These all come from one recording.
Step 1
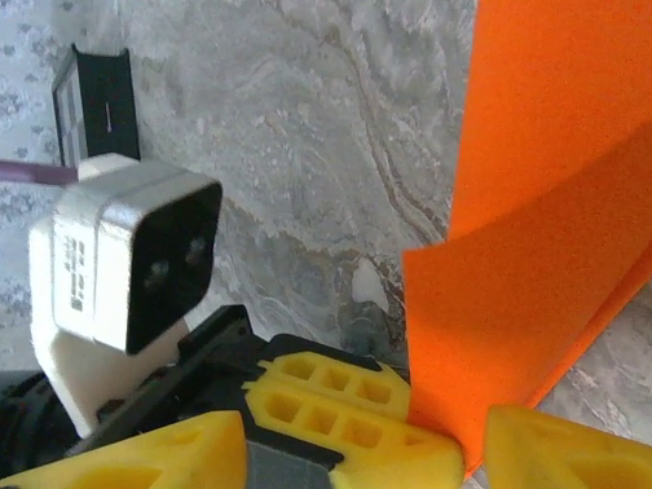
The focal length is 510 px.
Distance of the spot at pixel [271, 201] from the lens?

roughly 0.242 meters

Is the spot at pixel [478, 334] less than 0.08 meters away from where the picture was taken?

nope

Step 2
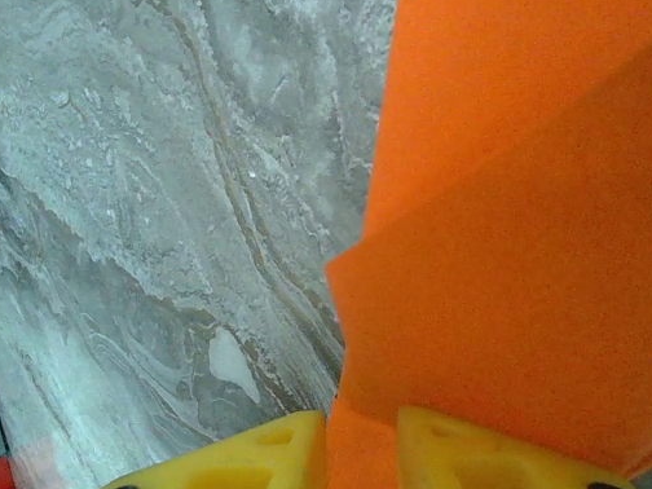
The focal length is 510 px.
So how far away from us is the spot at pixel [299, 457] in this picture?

roughly 0.072 meters

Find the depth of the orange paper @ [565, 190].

roughly 0.056 meters

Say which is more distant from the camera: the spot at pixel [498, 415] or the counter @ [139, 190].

the counter @ [139, 190]

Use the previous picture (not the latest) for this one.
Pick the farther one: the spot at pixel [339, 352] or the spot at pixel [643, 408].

the spot at pixel [339, 352]

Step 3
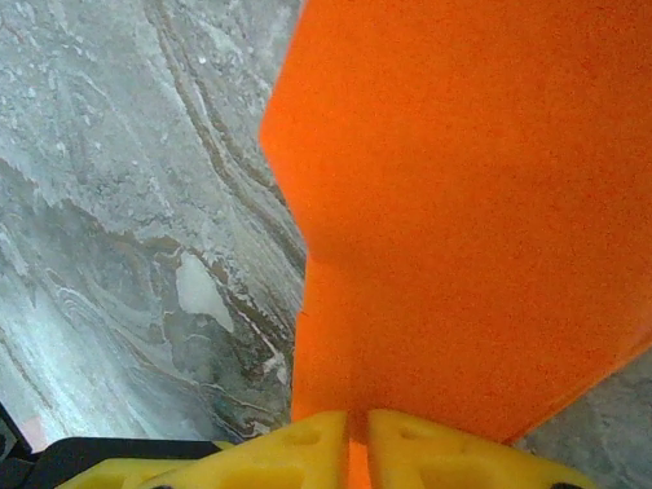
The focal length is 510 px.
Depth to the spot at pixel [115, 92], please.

roughly 0.119 meters

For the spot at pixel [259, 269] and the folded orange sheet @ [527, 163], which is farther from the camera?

the spot at pixel [259, 269]

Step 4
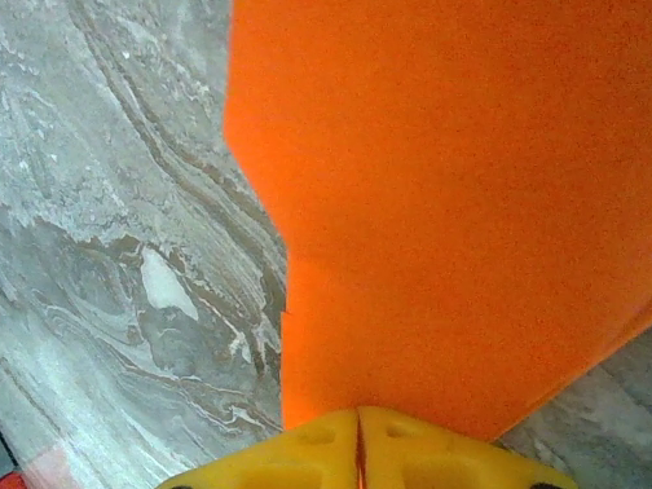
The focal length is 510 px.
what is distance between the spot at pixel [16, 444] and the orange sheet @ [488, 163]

roughly 0.418 meters

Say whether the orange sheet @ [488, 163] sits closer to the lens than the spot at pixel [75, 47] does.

yep

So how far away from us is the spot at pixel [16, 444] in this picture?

roughly 0.368 meters

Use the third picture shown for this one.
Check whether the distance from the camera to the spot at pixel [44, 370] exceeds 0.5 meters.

nope

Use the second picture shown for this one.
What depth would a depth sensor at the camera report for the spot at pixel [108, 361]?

roughly 0.200 meters

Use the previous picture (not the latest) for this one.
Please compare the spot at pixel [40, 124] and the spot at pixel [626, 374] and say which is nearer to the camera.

the spot at pixel [626, 374]

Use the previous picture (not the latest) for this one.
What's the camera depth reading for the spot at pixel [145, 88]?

roughly 0.110 meters

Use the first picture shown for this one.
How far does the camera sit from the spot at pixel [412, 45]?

roughly 0.149 meters

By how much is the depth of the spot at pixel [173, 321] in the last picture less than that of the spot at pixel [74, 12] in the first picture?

0.495 meters

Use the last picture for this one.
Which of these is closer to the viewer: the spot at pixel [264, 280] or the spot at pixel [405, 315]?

the spot at pixel [405, 315]

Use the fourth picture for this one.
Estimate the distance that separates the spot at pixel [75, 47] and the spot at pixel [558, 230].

roughly 0.103 meters

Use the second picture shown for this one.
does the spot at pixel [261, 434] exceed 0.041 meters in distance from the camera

yep

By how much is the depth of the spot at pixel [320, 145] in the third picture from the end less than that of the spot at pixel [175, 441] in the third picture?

0.033 meters

